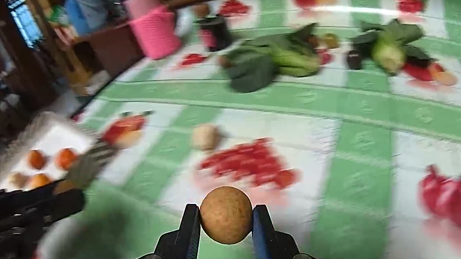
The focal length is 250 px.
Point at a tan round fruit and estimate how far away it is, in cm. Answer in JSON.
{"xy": [227, 209], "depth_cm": 11.0}
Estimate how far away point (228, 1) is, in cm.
50.7
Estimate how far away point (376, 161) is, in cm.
18.7
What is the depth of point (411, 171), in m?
0.168
